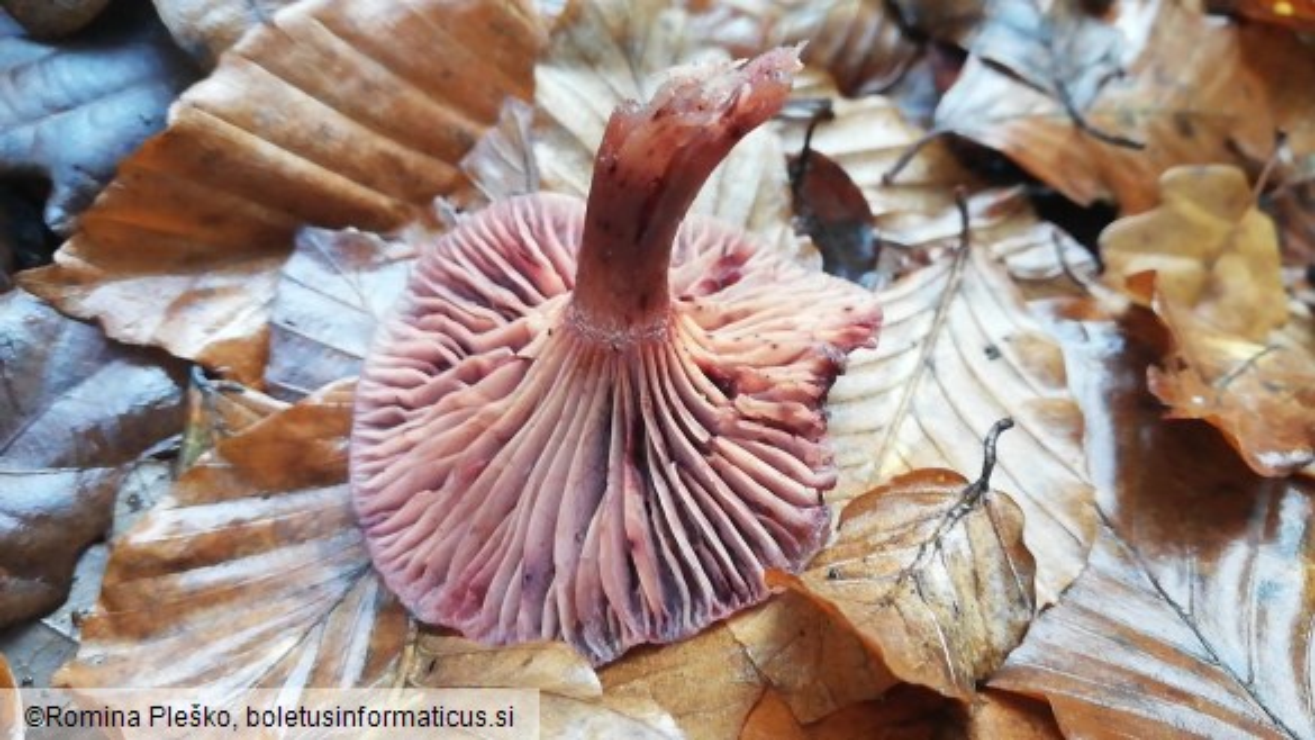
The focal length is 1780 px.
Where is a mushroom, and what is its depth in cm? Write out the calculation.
Pixel: (608, 396)
Edges: (468, 635), (796, 55)
Size in the image = sqrt((796 - 468)^2 + (635 - 55)^2) = 666 px
True size: about 7.2 cm
Depth = focal length * true size / size in the image = 1780 * 7.2 / 666 = 19.2 cm
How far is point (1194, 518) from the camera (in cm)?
20.7
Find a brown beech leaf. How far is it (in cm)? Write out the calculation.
Pixel: (969, 390)
Edges: (929, 228), (1050, 601)
Size in the image = sqrt((1050 - 929)^2 + (601 - 228)^2) = 392 px
True size: about 4.7 cm
Depth = focal length * true size / size in the image = 1780 * 4.7 / 392 = 21.3 cm
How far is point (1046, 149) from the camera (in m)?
0.249
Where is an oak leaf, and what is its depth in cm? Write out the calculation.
Pixel: (1221, 316)
Edges: (1165, 174), (1286, 473)
Size in the image = sqrt((1286 - 1165)^2 + (473 - 174)^2) = 323 px
True size: about 4.2 cm
Depth = focal length * true size / size in the image = 1780 * 4.2 / 323 = 23.1 cm
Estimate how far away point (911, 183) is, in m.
0.245
